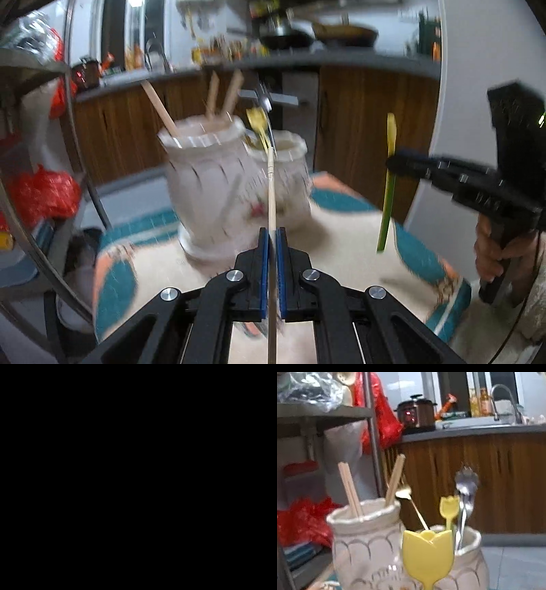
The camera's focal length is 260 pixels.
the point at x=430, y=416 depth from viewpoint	6 ft
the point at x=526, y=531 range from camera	5 ft
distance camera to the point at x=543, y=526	5 ft
